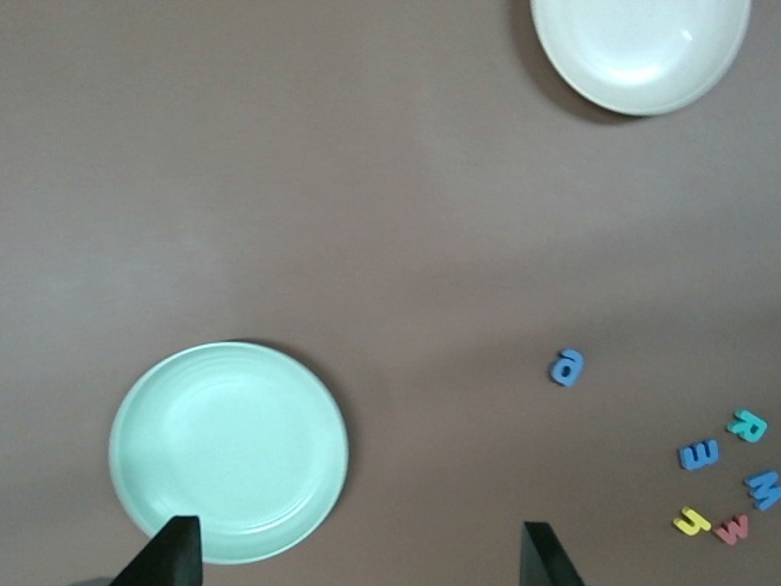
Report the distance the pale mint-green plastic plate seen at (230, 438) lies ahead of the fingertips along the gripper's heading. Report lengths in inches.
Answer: 12.6 inches
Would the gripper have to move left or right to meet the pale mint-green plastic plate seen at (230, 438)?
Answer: left
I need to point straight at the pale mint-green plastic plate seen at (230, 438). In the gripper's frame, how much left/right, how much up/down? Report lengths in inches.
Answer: 5.5 inches to the left, then 2.1 inches down
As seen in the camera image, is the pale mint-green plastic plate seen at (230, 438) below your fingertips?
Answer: no
